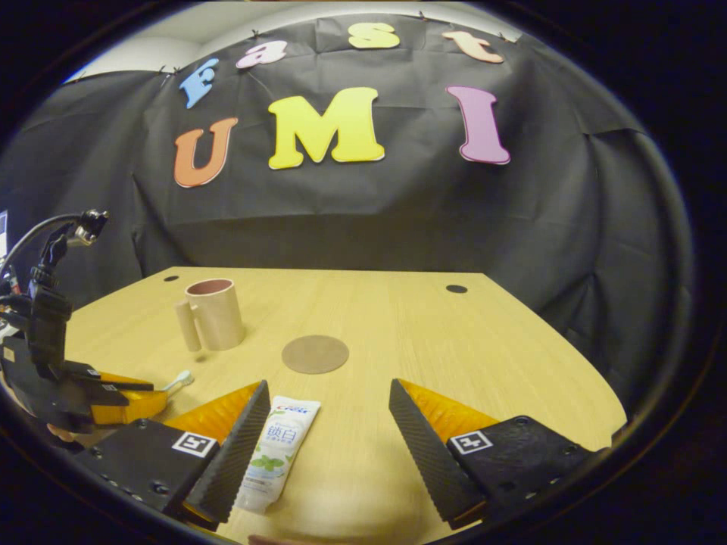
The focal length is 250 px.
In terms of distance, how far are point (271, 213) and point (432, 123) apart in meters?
0.57

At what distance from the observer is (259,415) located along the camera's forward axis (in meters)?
0.10

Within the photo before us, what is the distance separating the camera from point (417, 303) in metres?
0.49

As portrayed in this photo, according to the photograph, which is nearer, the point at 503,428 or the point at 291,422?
the point at 503,428

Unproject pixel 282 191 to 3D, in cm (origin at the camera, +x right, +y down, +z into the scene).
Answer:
(-23.5, -28.1, 66.5)

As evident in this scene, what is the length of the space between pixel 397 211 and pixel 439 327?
0.38 metres

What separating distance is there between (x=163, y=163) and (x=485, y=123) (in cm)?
119.8

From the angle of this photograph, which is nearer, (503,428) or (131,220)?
(503,428)

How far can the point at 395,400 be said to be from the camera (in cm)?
13.3

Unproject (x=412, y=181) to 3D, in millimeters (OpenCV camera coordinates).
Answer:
(137, -275, 600)

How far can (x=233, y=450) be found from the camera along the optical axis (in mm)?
63

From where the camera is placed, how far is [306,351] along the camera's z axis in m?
0.33

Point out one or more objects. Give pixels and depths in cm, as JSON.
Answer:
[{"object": "coaster", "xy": [314, 354], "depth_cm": 32.2}]

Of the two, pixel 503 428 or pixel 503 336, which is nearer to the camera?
pixel 503 428

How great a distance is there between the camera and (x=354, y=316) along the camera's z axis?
44.3 centimetres

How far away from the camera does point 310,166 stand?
643mm

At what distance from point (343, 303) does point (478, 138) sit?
609mm

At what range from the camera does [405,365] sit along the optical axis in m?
0.30
